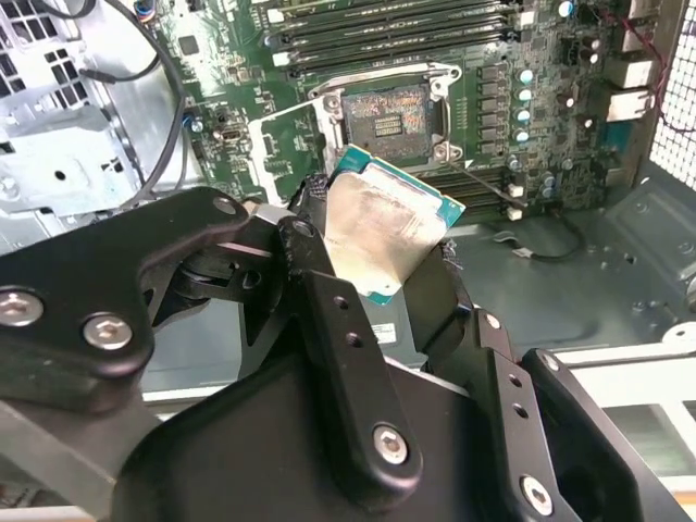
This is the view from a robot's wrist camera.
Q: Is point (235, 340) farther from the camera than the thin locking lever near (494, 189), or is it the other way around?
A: The thin locking lever near (494, 189)
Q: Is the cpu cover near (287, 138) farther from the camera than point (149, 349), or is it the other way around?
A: The cpu cover near (287, 138)
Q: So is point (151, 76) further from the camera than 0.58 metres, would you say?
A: No
